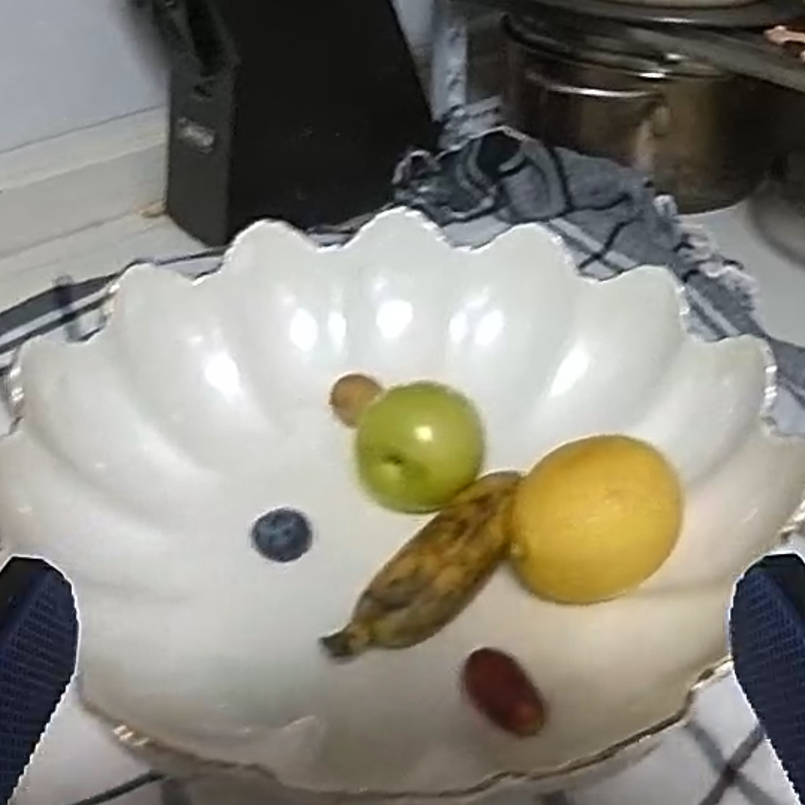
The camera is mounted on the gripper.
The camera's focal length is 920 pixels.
hey, quick one: which side does the white scalloped bowl at pixel column 160, row 430 need to scoot toward to be centred horizontally in the picture?
right

Which direction, right or left, would a robot push the white scalloped bowl at pixel column 160, row 430 to get it to the small banana at pixel column 426, row 586?
right

So in this shot, is the white scalloped bowl at pixel column 160, row 430 right or left of the green apple at pixel column 417, row 438?
left

right or left: where does the lemon at pixel column 599, row 511 have to go to get to the green apple at pixel column 417, row 438?
left

To place the small banana at pixel column 426, row 586 at the green apple at pixel column 417, row 438, would a person move it down or up in the picture?
up

For the small banana at pixel column 426, row 586 to reach the white scalloped bowl at pixel column 160, row 430, which vertical direction in the image does it need to move?
up

